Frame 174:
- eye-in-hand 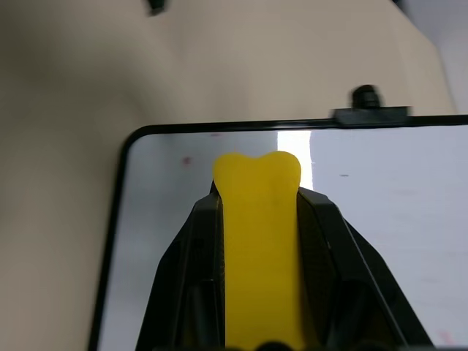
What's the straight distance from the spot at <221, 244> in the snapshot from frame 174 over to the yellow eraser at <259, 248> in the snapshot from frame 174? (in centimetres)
1.6
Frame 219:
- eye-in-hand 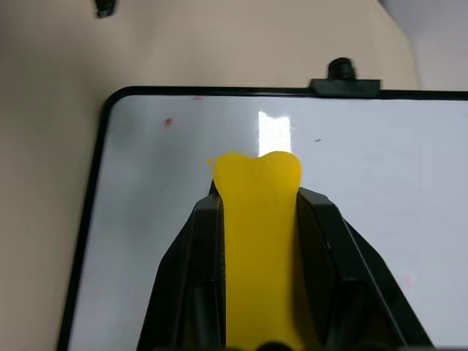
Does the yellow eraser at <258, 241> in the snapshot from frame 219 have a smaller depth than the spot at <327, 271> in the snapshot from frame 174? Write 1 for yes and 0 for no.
0
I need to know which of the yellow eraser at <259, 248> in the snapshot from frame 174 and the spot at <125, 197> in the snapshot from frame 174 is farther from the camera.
spot at <125, 197> in the snapshot from frame 174
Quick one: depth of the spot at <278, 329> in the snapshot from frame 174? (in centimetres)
7.6
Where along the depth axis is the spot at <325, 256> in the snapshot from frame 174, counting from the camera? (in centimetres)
6.7
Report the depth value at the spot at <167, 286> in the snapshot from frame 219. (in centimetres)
6.2
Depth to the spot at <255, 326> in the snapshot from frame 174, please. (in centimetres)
7.6
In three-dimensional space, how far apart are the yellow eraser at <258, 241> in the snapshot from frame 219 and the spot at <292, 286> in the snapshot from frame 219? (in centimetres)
1.6
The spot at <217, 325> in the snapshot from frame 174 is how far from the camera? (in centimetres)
6.4
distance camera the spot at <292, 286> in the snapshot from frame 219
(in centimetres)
8.1
